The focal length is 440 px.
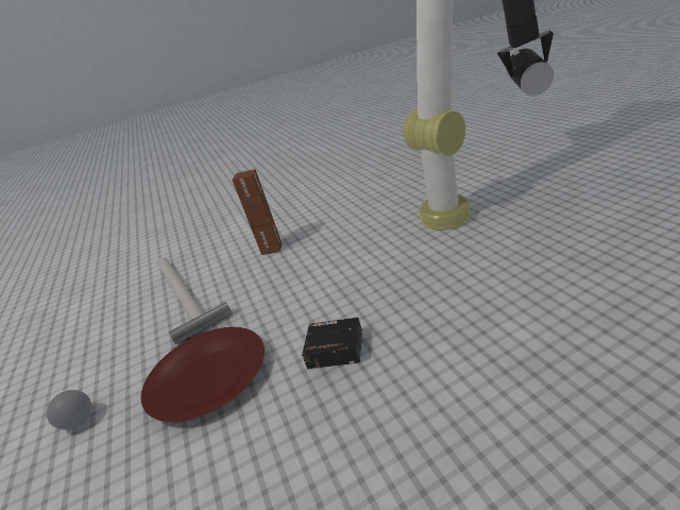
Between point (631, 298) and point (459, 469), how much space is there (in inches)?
14.98

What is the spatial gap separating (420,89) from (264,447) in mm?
664

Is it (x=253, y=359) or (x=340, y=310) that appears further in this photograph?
(x=340, y=310)

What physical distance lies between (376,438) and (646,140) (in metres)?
1.03

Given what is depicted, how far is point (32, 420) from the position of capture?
740mm

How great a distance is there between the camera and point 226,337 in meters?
0.78

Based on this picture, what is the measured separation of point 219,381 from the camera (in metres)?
0.70

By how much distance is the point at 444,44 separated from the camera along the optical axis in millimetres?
782

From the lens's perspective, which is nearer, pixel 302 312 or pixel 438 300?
pixel 438 300

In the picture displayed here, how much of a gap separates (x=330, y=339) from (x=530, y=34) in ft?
2.56

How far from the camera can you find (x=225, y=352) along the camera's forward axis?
75.8cm

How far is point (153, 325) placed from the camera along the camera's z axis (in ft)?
2.92

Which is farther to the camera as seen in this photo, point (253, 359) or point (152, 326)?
point (152, 326)

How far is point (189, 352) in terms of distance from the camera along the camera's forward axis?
0.77 m

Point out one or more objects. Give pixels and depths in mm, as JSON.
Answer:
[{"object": "box", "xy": [257, 211], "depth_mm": 972}, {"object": "ball", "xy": [68, 409], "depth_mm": 671}, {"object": "can", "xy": [530, 72], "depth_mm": 945}]

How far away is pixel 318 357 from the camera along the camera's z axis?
665mm

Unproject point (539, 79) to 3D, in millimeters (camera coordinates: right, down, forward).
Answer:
(442, -390, 954)

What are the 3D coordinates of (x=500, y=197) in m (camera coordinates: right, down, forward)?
(0.371, -0.133, 0.996)
